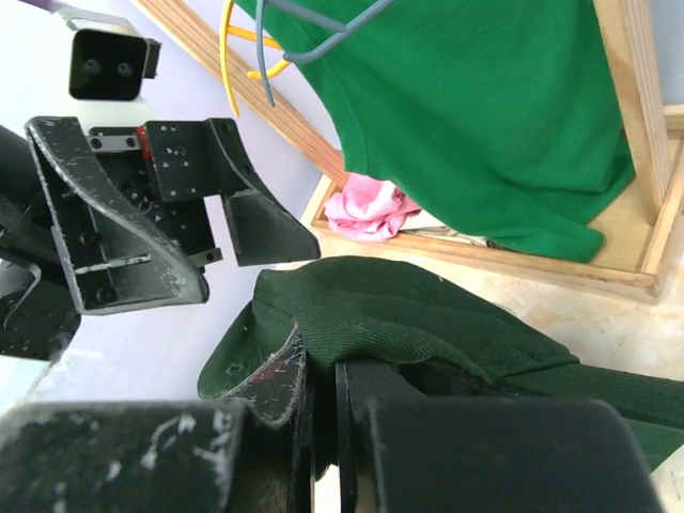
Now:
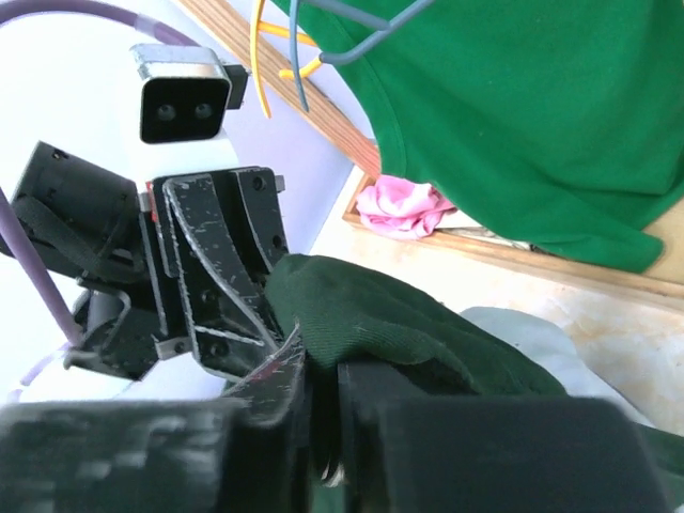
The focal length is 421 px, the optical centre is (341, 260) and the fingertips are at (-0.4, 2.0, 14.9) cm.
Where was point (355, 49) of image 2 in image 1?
[316, 49]
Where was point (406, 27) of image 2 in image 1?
[362, 31]
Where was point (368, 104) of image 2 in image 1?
[330, 103]
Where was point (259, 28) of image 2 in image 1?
[227, 31]
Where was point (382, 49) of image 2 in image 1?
[341, 53]
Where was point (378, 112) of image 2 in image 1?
[340, 111]
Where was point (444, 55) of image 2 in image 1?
[398, 58]
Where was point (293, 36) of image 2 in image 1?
[259, 39]
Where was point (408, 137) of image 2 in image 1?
[368, 135]
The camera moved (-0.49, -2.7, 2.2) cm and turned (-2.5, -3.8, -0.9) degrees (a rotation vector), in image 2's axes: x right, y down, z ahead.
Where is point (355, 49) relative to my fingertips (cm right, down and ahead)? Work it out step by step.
Same point in image 1: (316, 49)
Lens distortion: small
Corrected for the turn = (316, 49) rotated by (2.5, 3.8, 0.9) degrees = (347, 26)
Parallax in y = 26 - 49 = -23 px
Pixels from centre = 26 - 260 = -234 px
Depth = (focal length * move down - pixels from centre * move ahead) / parallax = (421 * (-2.7) - (-234) * 2.2) / (-23) = (-1136.7 - (-514.8)) / (-23) = -621.9 / (-23) = 27.0 cm
Right of the camera = (x - centre x) * depth / focal length = (355 - 341) * 27.0 / 421 = 0.9 cm
Down from the camera = (y - centre y) * depth / focal length = (49 - 260) * 27.0 / 421 = -13.5 cm
From the fingertips = (right, down, depth) - fingertips = (0.9, -13.5, 27.0) - (-0.4, 2.0, 14.9) = (1.3, -15.5, 12.1) cm
Is that point where the fingertips would close? no
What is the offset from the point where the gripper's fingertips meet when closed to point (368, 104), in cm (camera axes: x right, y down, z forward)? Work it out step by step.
Same point in image 1: (330, 103)
Lens distortion: small
Corrected for the turn = (330, 103) rotated by (2.5, 3.8, 0.9) degrees = (361, 82)
Parallax in y = 82 - 104 = -22 px
Pixels from centre = 82 - 260 = -178 px
Depth = (focal length * move down - pixels from centre * move ahead) / parallax = (421 * (-2.7) - (-178) * 2.2) / (-22) = (-1136.7 - (-391.6)) / (-22) = -745.1 / (-22) = 33.9 cm
Right of the camera = (x - centre x) * depth / focal length = (368 - 341) * 33.9 / 421 = 2.2 cm
Down from the camera = (y - centre y) * depth / focal length = (104 - 260) * 33.9 / 421 = -12.6 cm
From the fingertips = (right, down, depth) - fingertips = (2.2, -12.6, 33.9) - (-0.4, 2.0, 14.9) = (2.6, -14.6, 19.0) cm
Is that point where the fingertips would close? no
